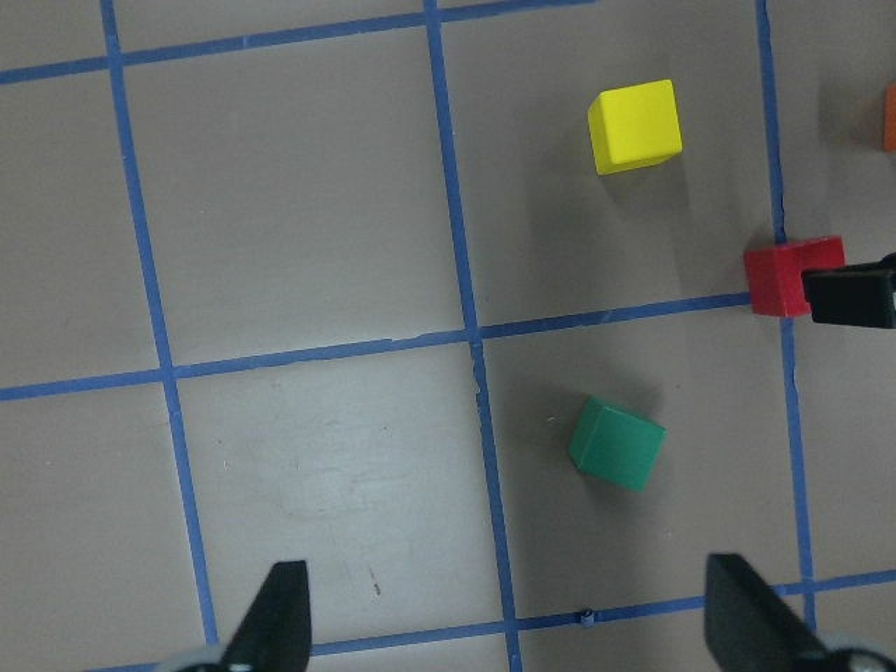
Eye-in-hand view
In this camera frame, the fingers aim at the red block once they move up.
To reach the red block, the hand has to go right.
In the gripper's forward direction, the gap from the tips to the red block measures 29.8 cm.
